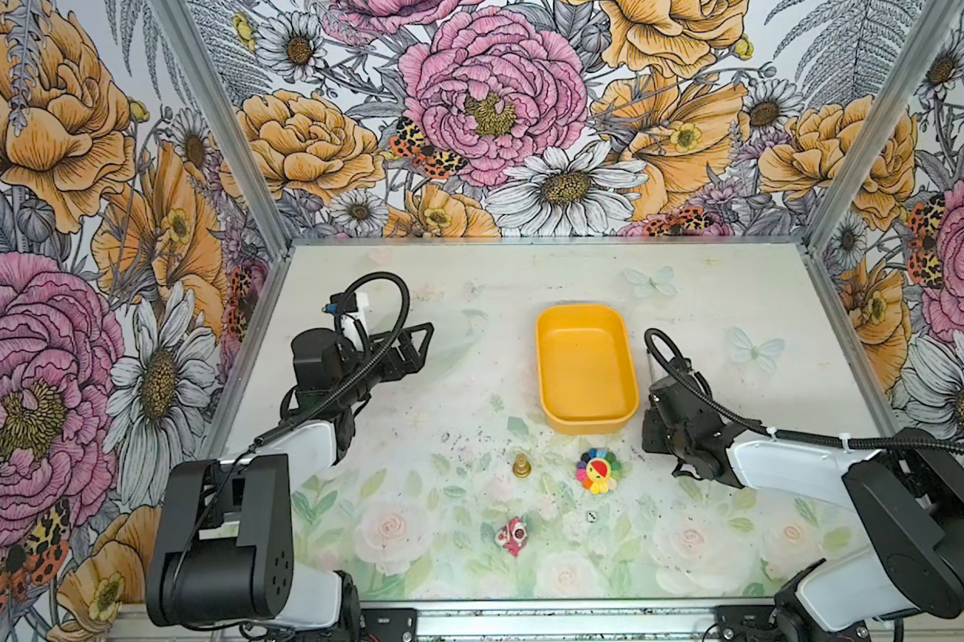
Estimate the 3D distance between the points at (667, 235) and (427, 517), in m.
0.79
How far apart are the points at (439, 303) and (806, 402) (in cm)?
71.1
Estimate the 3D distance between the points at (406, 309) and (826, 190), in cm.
94.9
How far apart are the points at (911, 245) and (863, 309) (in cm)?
18.1
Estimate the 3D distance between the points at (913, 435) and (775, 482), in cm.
15.8
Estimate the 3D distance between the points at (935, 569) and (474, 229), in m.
1.00
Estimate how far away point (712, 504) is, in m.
0.88
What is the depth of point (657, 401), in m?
0.77
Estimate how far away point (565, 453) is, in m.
0.92
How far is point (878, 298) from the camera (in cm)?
107.6
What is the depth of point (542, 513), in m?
0.86
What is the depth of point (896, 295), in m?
1.02
